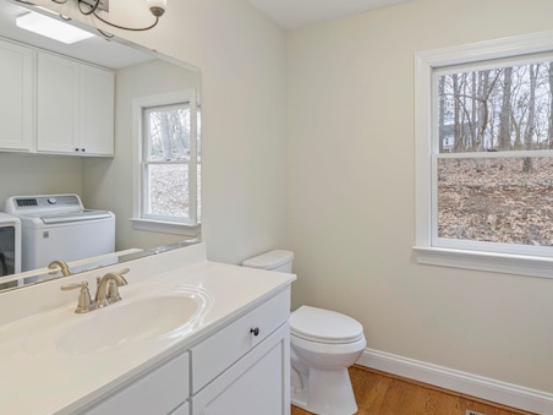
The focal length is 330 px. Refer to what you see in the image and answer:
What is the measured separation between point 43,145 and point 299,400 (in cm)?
180

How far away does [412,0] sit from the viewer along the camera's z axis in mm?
1969

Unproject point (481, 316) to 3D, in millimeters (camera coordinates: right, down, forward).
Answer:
(1207, 635, 1919)

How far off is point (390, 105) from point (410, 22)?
1.71 ft

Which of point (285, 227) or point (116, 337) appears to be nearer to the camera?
point (116, 337)

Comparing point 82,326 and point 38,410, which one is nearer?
point 38,410

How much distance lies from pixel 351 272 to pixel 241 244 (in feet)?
2.64

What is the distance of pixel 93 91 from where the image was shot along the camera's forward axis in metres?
1.34

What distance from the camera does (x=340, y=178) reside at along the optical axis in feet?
7.59

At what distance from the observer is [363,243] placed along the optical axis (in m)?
2.26

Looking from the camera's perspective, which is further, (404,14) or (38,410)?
(404,14)

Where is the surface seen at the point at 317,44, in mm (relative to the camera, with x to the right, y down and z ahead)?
(303, -1179, 2337)

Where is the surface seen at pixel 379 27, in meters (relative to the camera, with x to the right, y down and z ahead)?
(0.68, -1.18, 2.09)

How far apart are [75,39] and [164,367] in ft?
3.85

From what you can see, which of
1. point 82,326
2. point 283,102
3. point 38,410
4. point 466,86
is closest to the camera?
point 38,410

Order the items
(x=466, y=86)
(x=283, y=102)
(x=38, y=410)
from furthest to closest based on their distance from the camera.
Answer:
(x=283, y=102) → (x=466, y=86) → (x=38, y=410)

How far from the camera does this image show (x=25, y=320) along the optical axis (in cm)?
111

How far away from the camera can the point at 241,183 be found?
207cm

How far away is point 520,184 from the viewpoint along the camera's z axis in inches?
73.1

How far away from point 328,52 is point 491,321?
2006 millimetres

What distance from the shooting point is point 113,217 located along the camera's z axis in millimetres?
1419

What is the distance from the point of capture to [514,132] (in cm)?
186

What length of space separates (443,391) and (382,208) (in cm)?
116
